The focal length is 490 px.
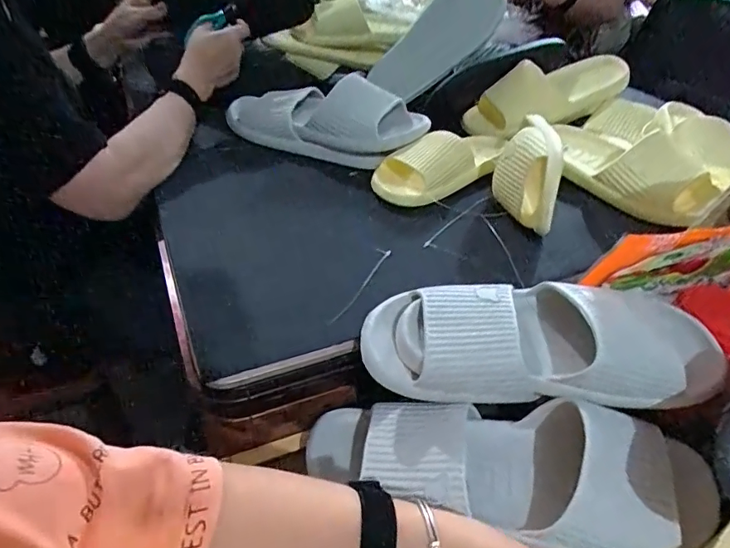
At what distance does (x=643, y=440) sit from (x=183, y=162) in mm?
591

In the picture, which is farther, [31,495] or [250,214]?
[250,214]

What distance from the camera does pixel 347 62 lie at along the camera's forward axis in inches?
35.74

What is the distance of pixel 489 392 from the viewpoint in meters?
0.41

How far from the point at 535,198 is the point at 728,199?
0.594 ft

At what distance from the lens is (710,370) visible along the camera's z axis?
1.276 feet

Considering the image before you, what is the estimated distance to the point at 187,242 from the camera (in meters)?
0.58

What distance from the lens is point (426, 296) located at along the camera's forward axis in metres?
0.43

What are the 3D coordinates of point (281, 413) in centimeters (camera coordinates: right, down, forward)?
(-7.7, 12.8, 45.2)

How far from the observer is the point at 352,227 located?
0.59 metres

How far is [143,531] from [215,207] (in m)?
0.42

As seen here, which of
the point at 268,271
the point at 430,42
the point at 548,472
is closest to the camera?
the point at 548,472

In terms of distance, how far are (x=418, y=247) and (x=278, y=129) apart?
0.31 meters

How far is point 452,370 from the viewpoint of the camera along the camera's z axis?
39.8 centimetres

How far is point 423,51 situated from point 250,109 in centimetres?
34.4

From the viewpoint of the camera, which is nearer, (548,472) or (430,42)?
(548,472)

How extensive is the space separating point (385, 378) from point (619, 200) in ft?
1.34

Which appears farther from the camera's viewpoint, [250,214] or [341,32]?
[341,32]

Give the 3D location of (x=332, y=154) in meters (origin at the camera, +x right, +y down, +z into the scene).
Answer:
(-0.046, -0.169, 0.690)

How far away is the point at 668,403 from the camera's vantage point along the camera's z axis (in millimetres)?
390

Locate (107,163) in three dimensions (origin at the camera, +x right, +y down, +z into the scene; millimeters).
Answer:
(-319, -136, 605)

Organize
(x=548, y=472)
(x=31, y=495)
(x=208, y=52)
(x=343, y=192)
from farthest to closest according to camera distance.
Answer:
(x=208, y=52), (x=343, y=192), (x=548, y=472), (x=31, y=495)

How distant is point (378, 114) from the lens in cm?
67.2
